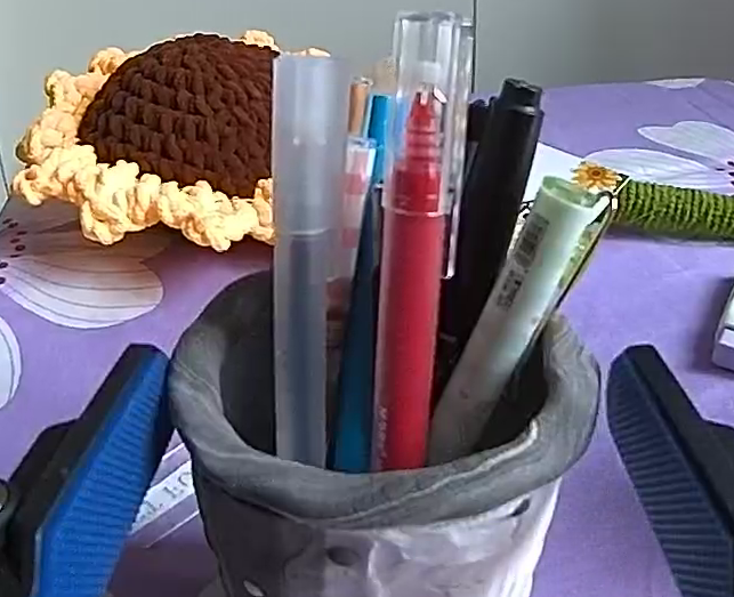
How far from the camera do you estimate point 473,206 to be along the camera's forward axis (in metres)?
0.120

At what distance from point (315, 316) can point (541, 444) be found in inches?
1.60

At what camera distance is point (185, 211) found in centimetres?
29.0

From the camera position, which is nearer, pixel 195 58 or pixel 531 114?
pixel 531 114

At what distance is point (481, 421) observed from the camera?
0.422 ft

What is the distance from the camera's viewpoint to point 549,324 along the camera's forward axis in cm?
12.5

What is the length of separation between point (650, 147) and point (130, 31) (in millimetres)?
489

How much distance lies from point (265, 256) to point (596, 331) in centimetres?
15.7

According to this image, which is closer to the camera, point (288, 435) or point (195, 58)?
point (288, 435)

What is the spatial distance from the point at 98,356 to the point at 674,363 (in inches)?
9.07

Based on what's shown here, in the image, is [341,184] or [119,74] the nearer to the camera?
[341,184]

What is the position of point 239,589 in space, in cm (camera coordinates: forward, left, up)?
(11.7, 2.3, -5.3)

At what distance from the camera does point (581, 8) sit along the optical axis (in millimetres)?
714

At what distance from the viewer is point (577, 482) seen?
213 mm

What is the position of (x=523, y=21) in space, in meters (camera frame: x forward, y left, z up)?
(0.708, -0.171, 0.299)

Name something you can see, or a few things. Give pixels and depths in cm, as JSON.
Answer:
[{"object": "grey-and-white dotted pen holder", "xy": [397, 581], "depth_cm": 10.0}]

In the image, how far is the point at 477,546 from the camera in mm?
98

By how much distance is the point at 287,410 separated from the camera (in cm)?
12.1
